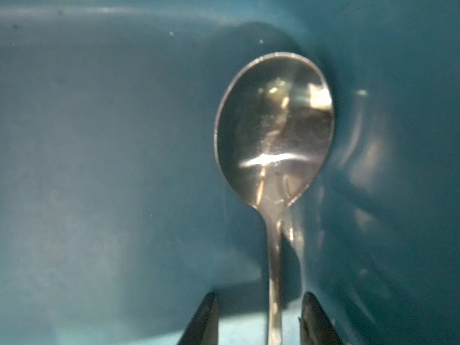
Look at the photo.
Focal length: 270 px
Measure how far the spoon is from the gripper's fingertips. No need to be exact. 6 centimetres
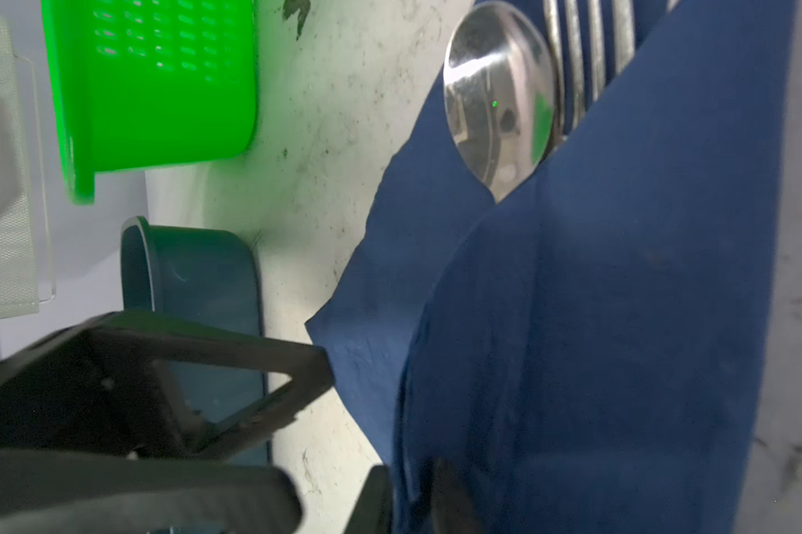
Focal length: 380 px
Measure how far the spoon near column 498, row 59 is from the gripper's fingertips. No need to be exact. 10 centimetres
